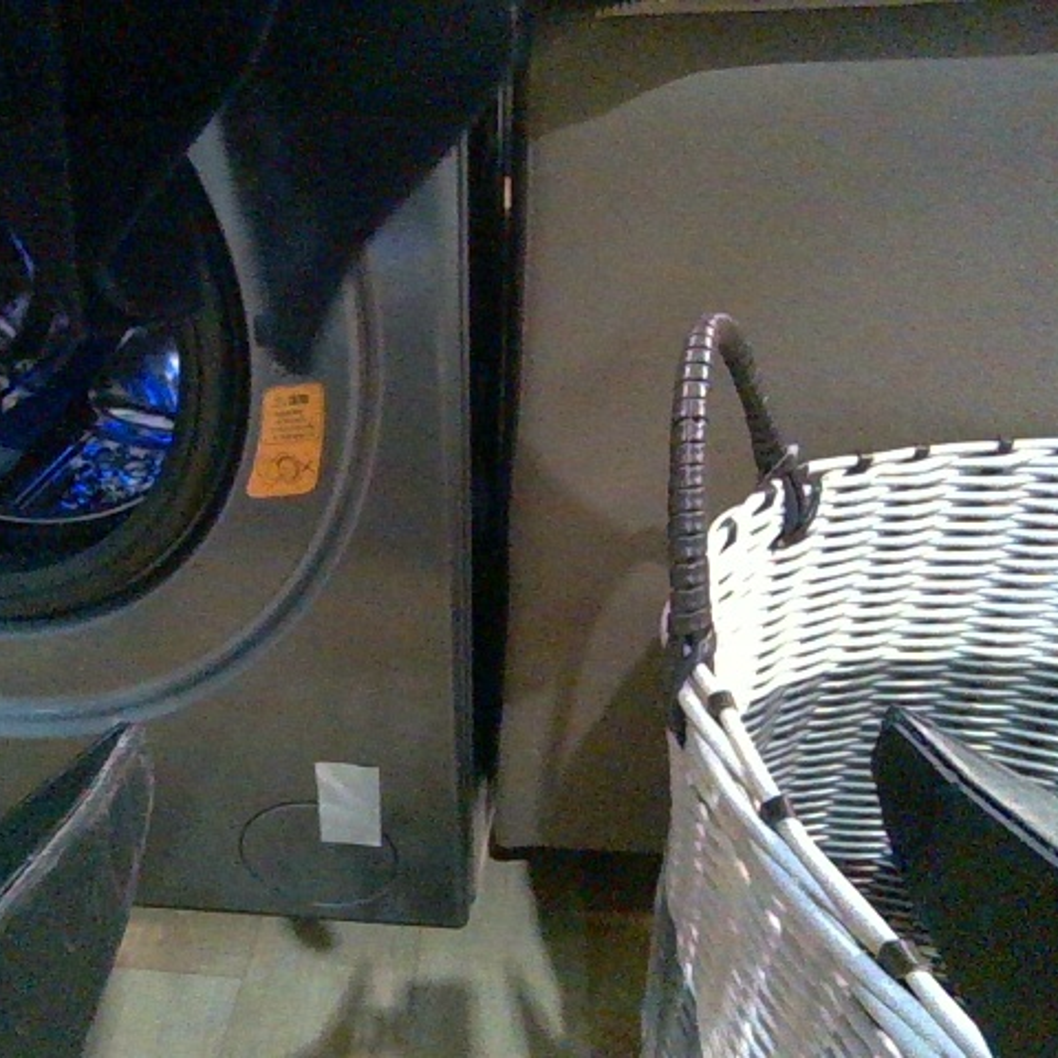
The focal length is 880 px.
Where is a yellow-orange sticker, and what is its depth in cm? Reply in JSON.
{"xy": [287, 439], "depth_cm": 45.6}
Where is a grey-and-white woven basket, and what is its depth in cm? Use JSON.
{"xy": [946, 640], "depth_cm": 45.6}
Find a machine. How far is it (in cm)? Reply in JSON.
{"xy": [397, 554], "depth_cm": 48.0}
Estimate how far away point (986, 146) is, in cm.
36.3
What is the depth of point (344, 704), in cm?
54.0
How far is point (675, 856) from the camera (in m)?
0.265
